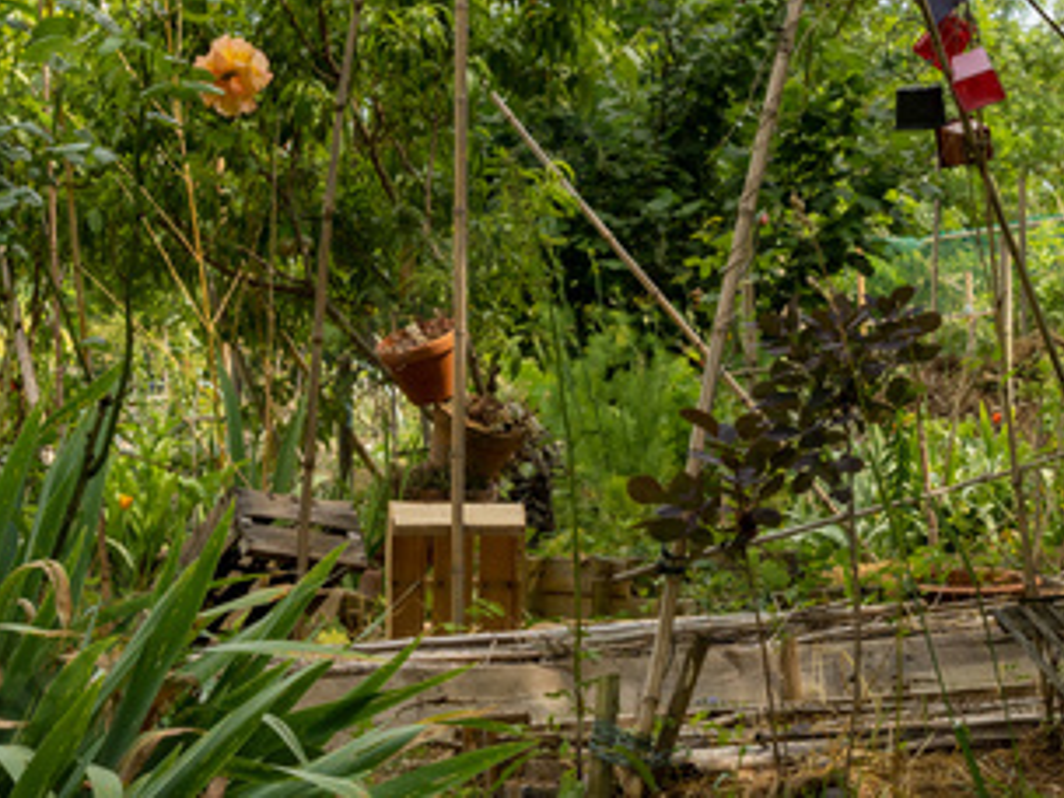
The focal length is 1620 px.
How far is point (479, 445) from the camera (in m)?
4.232
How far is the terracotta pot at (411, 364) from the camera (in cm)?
403.5
